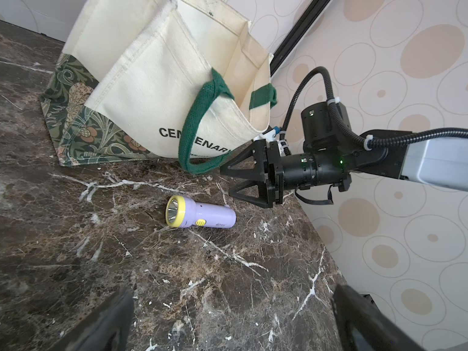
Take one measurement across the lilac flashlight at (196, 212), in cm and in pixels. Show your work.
True span ~ 12.1 cm
Edges: (165, 210), (235, 215)
Apparent span = sqrt((235 - 165)**2 + (215 - 210)**2) = 70 px
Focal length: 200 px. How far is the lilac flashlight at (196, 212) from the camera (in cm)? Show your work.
Depth = focal length * true span / apparent span = 200 * 12.1 / 70 = 34.6 cm
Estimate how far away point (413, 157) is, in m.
0.24
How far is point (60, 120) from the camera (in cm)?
28.4
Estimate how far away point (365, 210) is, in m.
0.57
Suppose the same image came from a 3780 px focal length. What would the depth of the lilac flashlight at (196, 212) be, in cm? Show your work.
Depth = focal length * true span / apparent span = 3780 * 12.1 / 70 = 653.4 cm
